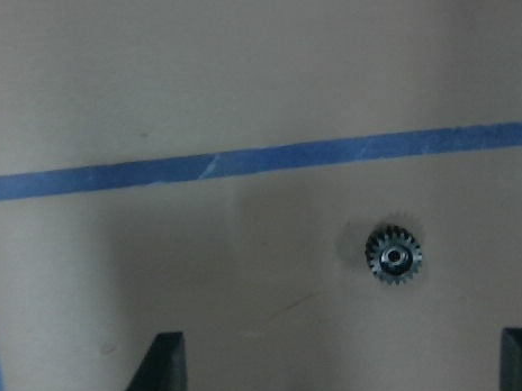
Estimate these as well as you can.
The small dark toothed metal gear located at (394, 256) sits 62 mm from the gripper's fingertips.
